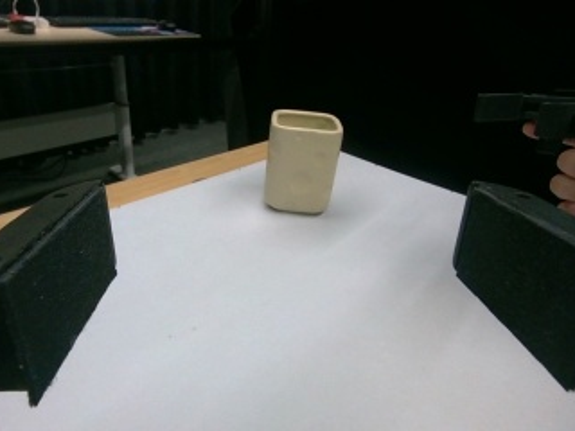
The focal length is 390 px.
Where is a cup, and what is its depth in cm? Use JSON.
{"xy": [304, 160], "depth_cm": 44.2}
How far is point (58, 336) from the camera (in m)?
0.08
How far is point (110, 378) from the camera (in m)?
0.27
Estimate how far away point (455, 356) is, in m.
0.30
